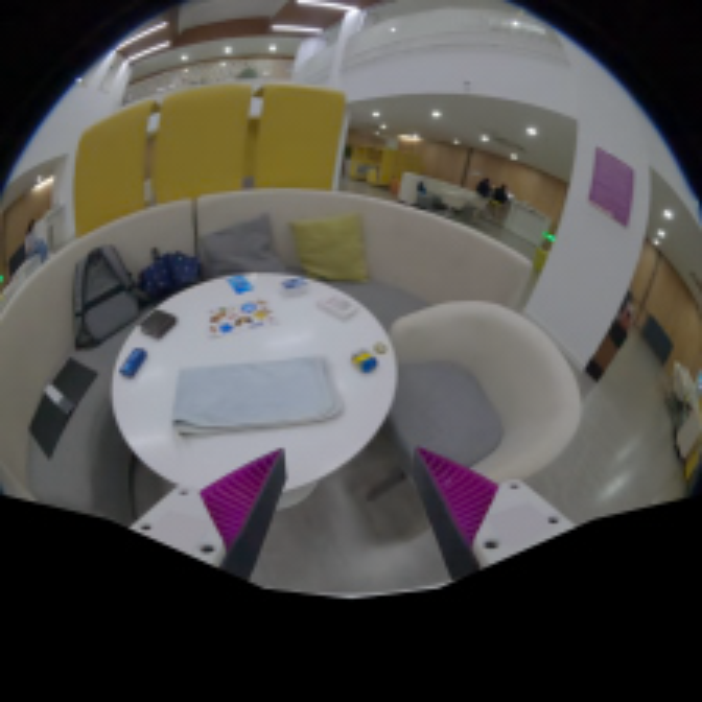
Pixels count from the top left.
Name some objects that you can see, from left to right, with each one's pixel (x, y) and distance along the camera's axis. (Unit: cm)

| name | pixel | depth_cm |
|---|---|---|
| black wallet | [158, 324] | 68.1 |
| sticker sheet | [236, 318] | 78.9 |
| gray pillow | [239, 246] | 132.8 |
| blue packet | [239, 283] | 93.4 |
| light blue folded towel | [296, 390] | 61.1 |
| yellow-green pillow | [330, 249] | 148.3 |
| white box | [336, 305] | 87.3 |
| blue and yellow object | [365, 361] | 69.3 |
| white armchair | [534, 393] | 80.3 |

